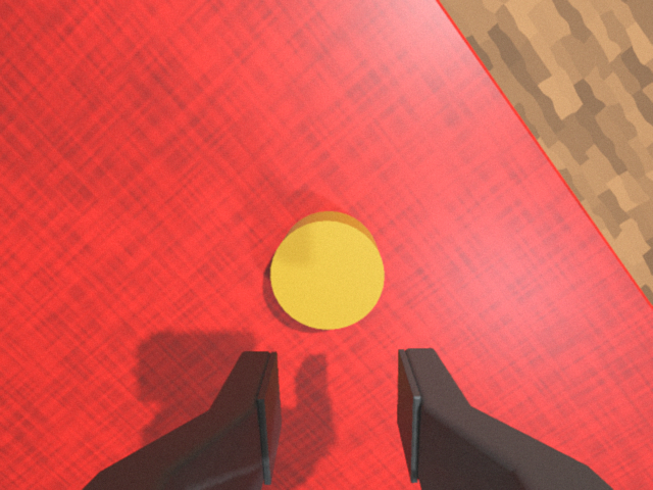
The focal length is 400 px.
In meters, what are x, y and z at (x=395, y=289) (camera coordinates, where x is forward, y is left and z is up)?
(0.207, -0.036, -0.023)

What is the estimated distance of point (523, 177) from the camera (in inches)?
7.52

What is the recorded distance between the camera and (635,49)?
804 millimetres

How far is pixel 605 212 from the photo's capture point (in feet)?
2.897

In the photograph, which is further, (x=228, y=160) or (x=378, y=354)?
(x=378, y=354)

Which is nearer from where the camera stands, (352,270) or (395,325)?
(352,270)

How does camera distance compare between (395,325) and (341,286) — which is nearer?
(341,286)

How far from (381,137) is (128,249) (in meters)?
0.140

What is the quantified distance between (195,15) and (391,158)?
0.110 m

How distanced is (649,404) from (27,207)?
34.5 centimetres

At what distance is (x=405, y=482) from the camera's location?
9.24 inches

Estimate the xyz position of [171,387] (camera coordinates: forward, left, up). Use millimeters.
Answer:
(225, 87, -80)

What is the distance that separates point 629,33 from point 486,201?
89.6 cm

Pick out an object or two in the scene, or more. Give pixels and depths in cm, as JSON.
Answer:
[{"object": "cylinder", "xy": [328, 271], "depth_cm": 17.7}]

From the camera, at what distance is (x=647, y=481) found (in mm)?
229

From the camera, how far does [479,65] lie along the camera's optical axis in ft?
0.591

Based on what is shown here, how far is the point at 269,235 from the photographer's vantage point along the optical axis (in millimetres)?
202

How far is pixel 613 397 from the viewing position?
0.217 m
